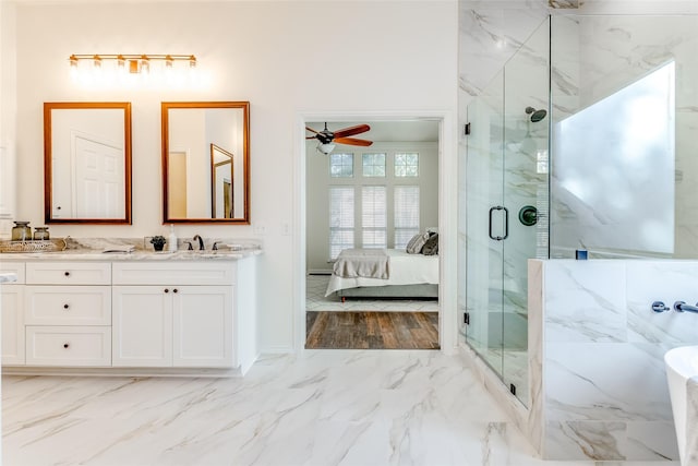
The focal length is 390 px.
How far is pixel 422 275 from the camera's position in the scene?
5070 mm

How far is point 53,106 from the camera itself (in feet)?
10.2

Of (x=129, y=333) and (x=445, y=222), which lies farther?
(x=445, y=222)

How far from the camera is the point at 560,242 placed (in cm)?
188

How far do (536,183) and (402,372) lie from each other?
60.8 inches

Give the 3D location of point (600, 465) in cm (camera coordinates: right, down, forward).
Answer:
(111, 103, 173)

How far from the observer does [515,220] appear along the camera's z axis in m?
2.51

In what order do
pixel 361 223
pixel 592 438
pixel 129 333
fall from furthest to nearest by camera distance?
pixel 361 223, pixel 129 333, pixel 592 438

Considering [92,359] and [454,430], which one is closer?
[454,430]

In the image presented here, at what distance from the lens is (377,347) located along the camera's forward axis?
3.31 meters

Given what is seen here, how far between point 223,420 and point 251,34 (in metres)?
2.80

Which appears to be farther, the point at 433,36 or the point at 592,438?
the point at 433,36

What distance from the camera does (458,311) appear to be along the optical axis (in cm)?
321

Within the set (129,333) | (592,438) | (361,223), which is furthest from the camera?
(361,223)

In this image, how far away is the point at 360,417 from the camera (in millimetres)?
2125

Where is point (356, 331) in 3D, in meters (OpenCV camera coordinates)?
(0.07, 0.95, 3.78)

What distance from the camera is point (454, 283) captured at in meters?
3.22

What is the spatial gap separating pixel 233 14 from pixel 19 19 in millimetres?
1722

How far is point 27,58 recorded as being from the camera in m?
3.13

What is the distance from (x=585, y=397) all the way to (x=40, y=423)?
2.72 meters

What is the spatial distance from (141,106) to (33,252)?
134cm

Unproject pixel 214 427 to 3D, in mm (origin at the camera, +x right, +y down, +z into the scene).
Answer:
(-698, 1006, 2025)

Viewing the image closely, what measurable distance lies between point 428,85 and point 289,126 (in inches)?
45.8
